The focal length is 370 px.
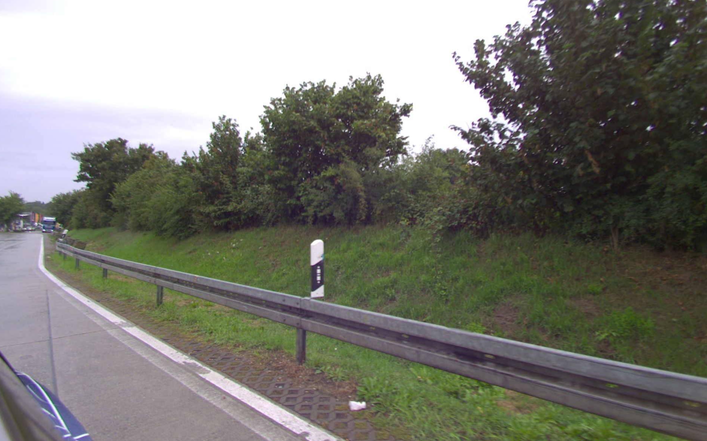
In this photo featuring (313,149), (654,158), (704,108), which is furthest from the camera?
(313,149)

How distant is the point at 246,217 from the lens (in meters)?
13.8

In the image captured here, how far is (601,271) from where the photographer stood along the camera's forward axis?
5.29 metres

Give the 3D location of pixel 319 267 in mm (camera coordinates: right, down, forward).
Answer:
(-761, 1023, 8291)

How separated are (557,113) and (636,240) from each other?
2.17 meters

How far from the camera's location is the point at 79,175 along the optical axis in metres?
34.2

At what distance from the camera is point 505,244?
21.5 ft

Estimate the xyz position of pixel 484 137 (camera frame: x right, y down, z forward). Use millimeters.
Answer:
(2184, -1360, 6310)

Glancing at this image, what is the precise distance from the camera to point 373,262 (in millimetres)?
7602

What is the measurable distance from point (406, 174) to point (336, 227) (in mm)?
2306

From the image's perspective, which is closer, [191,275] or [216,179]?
[191,275]

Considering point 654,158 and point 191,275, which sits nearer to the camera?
point 654,158

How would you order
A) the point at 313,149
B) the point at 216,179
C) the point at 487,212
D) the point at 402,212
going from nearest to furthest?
the point at 487,212
the point at 402,212
the point at 313,149
the point at 216,179

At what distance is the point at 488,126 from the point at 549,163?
1079 mm

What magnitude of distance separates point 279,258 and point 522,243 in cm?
582

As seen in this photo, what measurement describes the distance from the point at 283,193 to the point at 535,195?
28.0ft

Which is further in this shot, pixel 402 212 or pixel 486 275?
pixel 402 212

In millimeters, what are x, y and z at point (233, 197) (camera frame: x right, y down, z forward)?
(-4410, -836, 13683)

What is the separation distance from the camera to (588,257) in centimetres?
561

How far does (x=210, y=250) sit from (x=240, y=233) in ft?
3.68

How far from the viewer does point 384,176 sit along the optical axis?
29.9ft

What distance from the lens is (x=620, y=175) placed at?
18.9ft

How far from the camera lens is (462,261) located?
652cm
